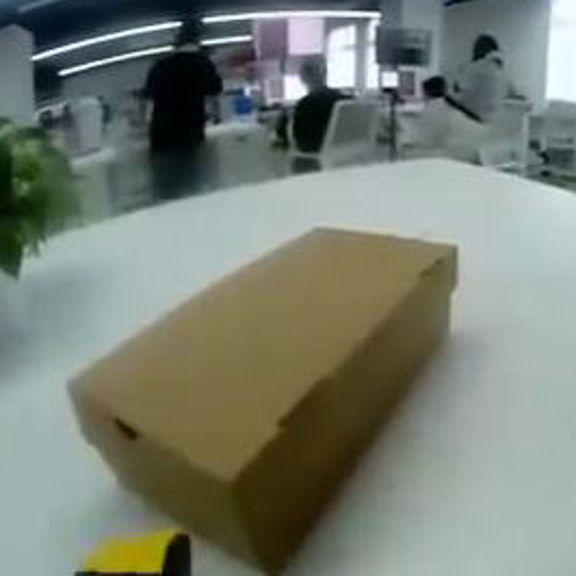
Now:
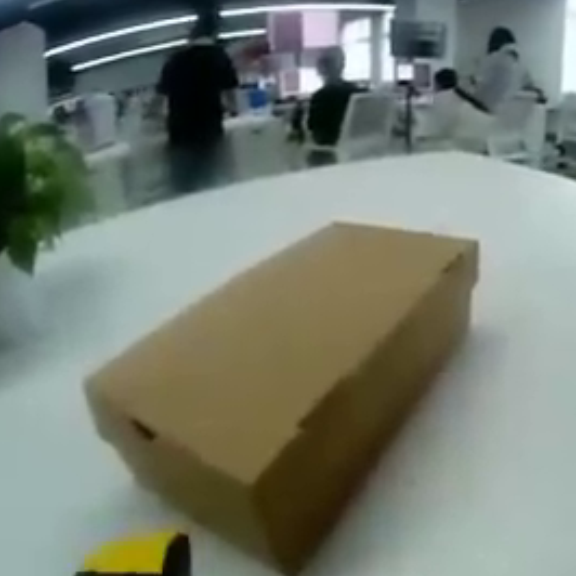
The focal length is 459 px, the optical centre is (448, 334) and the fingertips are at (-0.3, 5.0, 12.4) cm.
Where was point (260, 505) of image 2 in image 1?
[240, 502]
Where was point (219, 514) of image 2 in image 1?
[201, 514]
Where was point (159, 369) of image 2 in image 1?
[136, 374]
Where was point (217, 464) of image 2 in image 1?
[198, 462]
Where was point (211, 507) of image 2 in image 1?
[192, 507]
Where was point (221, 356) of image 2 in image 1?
[203, 359]
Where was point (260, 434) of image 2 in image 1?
[240, 433]
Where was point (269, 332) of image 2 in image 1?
[250, 335]
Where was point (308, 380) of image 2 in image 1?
[288, 381]
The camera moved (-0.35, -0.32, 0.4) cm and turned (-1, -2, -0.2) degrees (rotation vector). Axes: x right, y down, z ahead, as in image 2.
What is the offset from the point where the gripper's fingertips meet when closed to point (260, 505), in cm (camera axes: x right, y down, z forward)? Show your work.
Match in image 1: (240, 502)
Lens distortion: too large to triangulate
Depth ≈ 18.1 cm
Right of the camera ≈ -8.3 cm
Down from the camera ≈ 7.6 cm
From the fingertips = (right, down, depth) - fingertips = (-8.3, 7.6, 18.1) - (-0.3, 5.0, 12.4) = (-8.0, 2.6, 5.7) cm
Is that point where the fingertips would close? no
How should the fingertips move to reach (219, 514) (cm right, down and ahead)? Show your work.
Match in image 1: (201, 514)
Lens distortion: too large to triangulate
Depth ≈ 20.8 cm
Right of the camera ≈ -12.1 cm
Down from the camera ≈ 9.5 cm
From the fingertips = (right, down, depth) - fingertips = (-12.1, 9.5, 20.8) - (-0.3, 5.0, 12.4) = (-11.8, 4.5, 8.4) cm
Is that point where the fingertips would close? no
